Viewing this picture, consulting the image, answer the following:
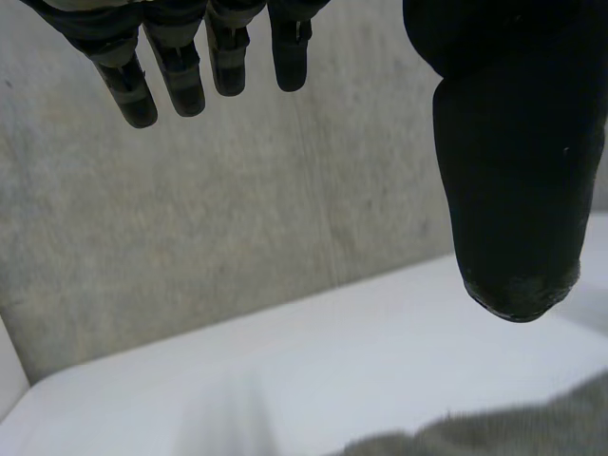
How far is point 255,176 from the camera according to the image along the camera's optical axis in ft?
2.216

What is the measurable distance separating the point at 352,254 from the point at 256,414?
396mm

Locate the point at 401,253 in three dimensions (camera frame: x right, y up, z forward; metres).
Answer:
(0.200, -0.046, 0.775)

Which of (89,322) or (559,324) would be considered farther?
(89,322)

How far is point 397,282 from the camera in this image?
28.01 inches

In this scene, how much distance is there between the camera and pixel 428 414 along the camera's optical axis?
1.201 ft

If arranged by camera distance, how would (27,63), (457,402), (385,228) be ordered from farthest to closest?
(385,228) → (27,63) → (457,402)

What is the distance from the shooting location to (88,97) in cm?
59.2

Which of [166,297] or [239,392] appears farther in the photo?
[166,297]

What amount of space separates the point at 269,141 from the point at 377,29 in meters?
0.289

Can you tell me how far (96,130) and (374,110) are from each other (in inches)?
19.25

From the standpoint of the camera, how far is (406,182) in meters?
0.752

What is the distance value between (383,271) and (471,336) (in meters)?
0.298

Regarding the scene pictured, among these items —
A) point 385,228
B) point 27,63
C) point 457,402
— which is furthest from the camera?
point 385,228

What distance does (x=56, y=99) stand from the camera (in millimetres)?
582

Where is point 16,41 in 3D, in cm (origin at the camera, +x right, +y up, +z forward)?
(-43.4, 28.6, 55.7)

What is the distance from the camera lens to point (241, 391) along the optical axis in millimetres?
468

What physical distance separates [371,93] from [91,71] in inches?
18.87

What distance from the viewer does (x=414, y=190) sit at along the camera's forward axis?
76.0cm

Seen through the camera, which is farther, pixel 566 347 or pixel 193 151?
pixel 193 151

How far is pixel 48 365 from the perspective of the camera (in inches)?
25.32

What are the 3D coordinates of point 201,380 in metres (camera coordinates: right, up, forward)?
(-0.143, -0.207, 0.515)

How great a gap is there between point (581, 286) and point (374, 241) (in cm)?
34.6
